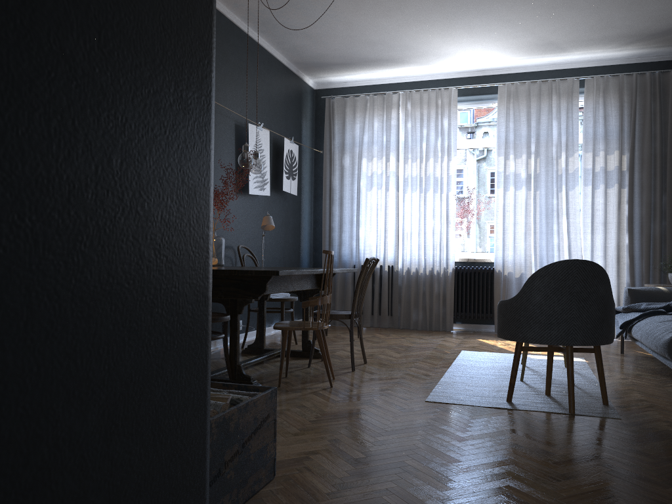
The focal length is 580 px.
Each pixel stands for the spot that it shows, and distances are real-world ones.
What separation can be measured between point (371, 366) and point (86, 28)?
11.7 feet

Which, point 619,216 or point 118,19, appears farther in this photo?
point 619,216

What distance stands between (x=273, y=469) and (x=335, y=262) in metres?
5.09

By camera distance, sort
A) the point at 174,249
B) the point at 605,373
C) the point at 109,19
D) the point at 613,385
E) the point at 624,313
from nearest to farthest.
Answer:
the point at 109,19, the point at 174,249, the point at 613,385, the point at 605,373, the point at 624,313

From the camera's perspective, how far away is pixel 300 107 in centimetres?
690

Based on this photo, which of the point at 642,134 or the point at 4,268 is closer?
the point at 4,268

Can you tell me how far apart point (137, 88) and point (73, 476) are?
0.76m

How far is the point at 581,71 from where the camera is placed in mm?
6378

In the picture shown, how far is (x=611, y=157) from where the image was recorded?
6087 mm

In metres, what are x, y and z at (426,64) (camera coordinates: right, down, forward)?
(1.02, -2.20, 6.52)

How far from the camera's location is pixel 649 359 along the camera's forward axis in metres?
4.83

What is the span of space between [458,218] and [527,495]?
5.26m

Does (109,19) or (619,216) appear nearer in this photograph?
(109,19)

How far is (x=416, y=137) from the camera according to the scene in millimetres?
6759

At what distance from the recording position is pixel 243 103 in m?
5.51

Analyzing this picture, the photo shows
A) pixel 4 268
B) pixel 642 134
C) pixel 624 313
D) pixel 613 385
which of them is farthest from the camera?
pixel 642 134

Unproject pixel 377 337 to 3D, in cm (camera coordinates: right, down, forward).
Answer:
(42, 79, 600)

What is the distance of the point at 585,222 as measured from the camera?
6187 mm

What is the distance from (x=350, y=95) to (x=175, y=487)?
244 inches

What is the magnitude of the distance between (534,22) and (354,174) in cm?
259

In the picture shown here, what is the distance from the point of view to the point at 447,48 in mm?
6011

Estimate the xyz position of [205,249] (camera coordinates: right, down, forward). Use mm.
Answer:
(-328, -29, 1466)

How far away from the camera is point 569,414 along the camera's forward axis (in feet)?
9.95
